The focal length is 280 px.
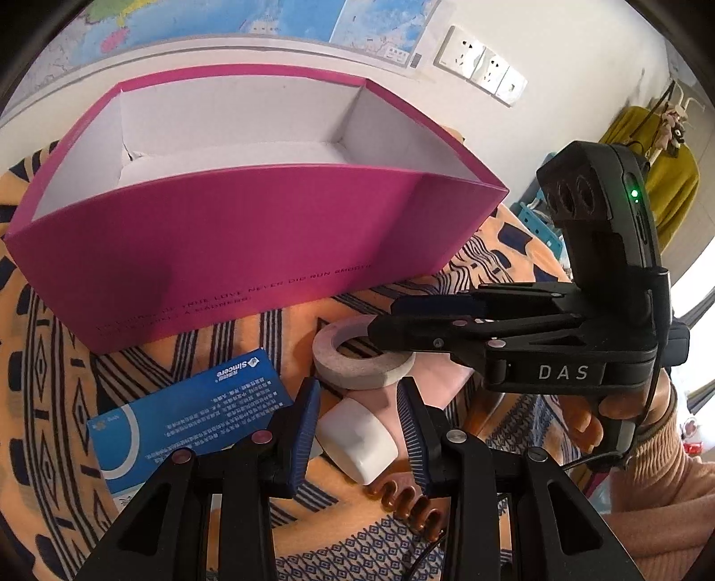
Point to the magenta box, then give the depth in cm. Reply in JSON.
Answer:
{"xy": [250, 250], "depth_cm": 11.7}

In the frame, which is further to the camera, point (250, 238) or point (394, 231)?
point (394, 231)

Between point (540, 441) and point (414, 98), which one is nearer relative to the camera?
point (540, 441)

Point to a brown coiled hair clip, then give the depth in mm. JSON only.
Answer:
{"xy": [409, 503], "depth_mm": 119}

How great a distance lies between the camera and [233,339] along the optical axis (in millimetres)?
154

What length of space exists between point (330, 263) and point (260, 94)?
0.792 ft

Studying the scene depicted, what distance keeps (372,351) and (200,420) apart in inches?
4.36

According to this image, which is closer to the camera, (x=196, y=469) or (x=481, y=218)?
(x=196, y=469)

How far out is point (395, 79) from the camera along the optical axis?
308 millimetres

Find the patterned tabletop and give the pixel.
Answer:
[58,393]

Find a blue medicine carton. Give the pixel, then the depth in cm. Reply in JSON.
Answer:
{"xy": [188, 420], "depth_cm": 9.8}

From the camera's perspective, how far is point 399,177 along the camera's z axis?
11.7cm

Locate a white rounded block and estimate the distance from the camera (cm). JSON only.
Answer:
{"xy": [358, 440], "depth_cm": 11.4}

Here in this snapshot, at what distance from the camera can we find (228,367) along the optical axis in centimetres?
11.9

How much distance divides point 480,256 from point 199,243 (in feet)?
0.928

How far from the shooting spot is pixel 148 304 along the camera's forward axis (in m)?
0.107

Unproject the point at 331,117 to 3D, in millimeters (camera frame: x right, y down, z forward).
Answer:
(-34, -248, 286)

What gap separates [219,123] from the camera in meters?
0.227

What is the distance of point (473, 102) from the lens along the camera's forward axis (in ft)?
1.251

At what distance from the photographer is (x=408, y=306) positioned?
0.432 ft

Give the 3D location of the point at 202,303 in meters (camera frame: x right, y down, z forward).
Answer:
(-0.083, -0.005, 0.130)

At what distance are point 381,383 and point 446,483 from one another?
7.7 cm
